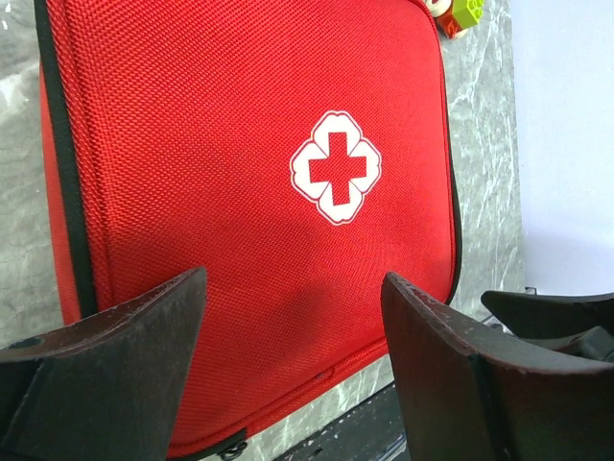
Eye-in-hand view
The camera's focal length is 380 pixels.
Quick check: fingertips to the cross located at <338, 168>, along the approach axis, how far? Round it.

7 centimetres along the approach axis.

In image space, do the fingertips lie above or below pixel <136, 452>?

In the camera image, the fingertips are above pixel <136, 452>.

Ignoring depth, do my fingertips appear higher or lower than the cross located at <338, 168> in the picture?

The fingertips are lower in the picture.

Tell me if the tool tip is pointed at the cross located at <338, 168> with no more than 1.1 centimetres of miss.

no

